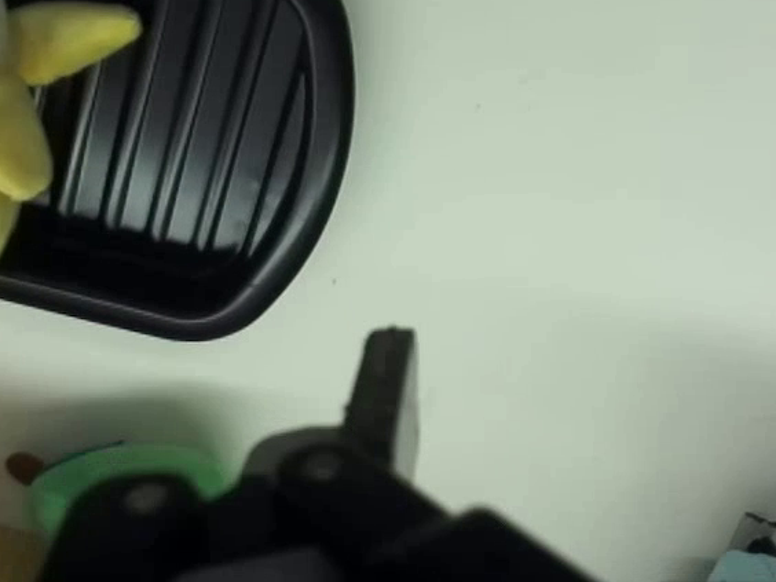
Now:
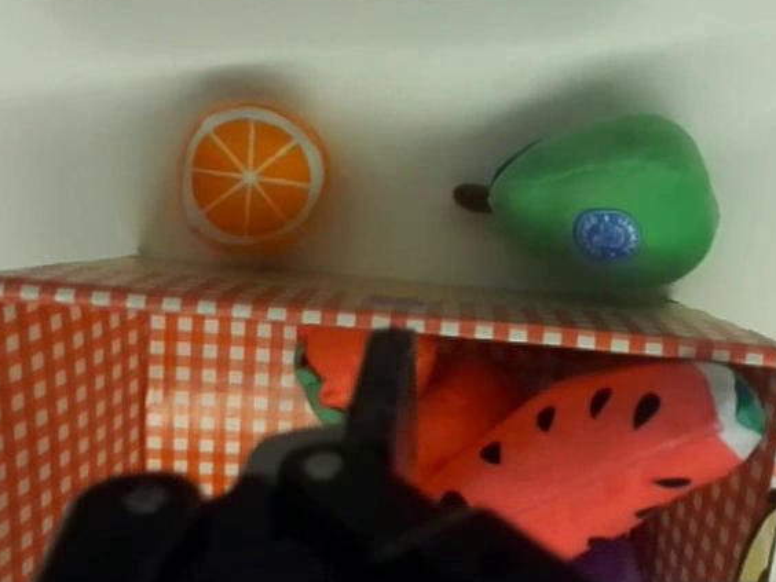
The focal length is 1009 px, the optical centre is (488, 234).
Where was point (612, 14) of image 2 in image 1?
[202, 351]
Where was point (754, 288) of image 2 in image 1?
out of view
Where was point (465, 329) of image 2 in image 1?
out of view
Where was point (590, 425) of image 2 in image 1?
out of view
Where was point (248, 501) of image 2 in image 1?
on the gripper
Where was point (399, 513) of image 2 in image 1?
on the gripper
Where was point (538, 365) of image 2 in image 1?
out of view
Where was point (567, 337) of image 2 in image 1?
out of view
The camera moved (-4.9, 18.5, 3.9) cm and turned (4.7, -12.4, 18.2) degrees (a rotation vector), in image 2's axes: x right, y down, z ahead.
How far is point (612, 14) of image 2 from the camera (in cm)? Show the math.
Match in image 1: (202, 351)
Lens distortion: small
With the camera's turn undone = (202, 351) rotated by (-4.7, 12.4, -18.2) degrees = (484, 478)
Shift in y = 478 − 14 = 464 px
Pixels from centre = 478 − 234 = 244 px
Depth = (focal length × move down − pixels from centre × move ahead) ÷ shift = (1009 × 18.5 − 244 × 3.9) ÷ 464 = (18666.5 − 951.6) ÷ 464 = 17714.9 ÷ 464 = 38.2 cm
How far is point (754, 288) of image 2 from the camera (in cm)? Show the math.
Match in image 1: out of view, so can't triangulate
Depth by eye ≈ 41.5 cm
